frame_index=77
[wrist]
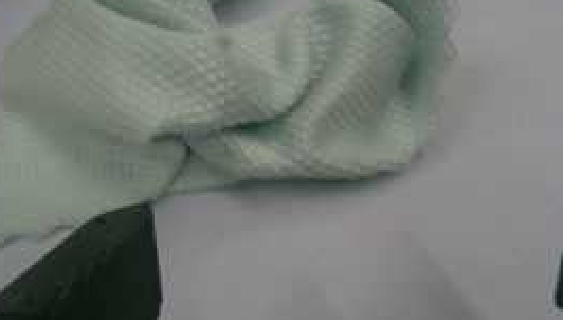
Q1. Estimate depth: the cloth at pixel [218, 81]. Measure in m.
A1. 0.136

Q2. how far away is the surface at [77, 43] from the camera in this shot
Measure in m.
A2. 0.146

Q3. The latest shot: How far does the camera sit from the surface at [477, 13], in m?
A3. 0.186

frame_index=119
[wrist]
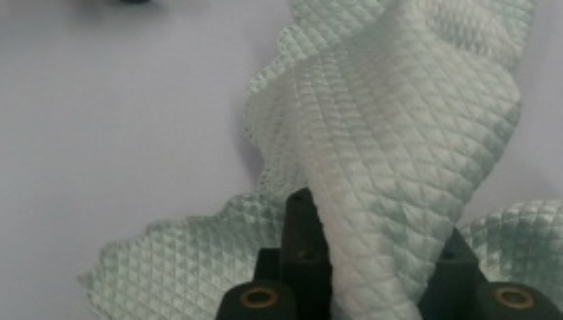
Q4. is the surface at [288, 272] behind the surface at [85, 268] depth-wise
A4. no

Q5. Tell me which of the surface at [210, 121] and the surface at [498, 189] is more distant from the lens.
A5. surface at [210, 121]

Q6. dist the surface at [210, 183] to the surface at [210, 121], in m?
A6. 0.021

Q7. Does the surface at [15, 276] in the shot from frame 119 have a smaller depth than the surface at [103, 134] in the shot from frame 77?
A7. yes

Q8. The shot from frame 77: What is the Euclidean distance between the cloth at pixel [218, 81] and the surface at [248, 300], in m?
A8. 0.063

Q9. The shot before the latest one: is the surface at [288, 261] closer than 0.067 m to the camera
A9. no

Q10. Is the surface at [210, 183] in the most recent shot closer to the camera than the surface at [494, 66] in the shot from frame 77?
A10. yes

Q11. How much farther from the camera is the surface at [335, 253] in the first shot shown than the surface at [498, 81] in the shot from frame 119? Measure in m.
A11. 0.050

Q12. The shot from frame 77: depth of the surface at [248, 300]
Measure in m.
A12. 0.128

